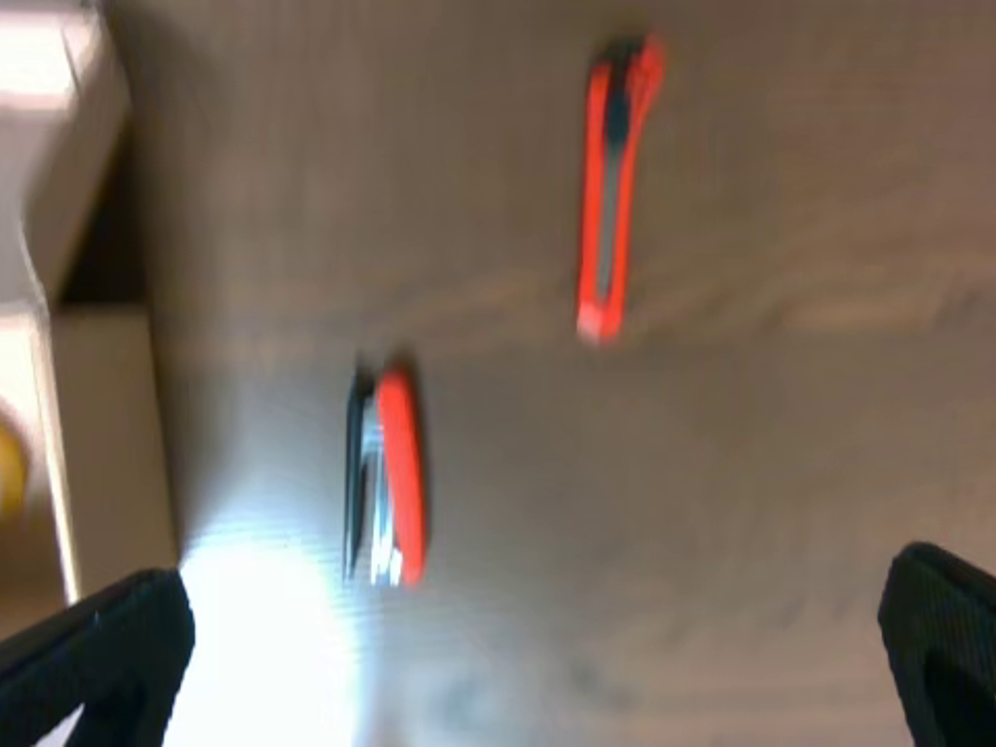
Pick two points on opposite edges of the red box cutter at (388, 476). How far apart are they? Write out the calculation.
True size ≈ 3.8 cm
Endpoints: (347, 475), (422, 477)
Apparent size = √((422 − 347)² + (477 − 475)²) = 75 px
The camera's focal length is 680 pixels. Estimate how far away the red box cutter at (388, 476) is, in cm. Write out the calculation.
Depth = focal length × true size ÷ apparent size = 680 × 3.8 ÷ 75 = 34.5 cm
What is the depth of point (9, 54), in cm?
29.7
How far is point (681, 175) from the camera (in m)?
0.358
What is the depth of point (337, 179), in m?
0.330
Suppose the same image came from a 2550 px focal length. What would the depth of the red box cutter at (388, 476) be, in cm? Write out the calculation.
Depth = focal length × true size ÷ apparent size = 2550 × 3.8 ÷ 75 = 129.2 cm
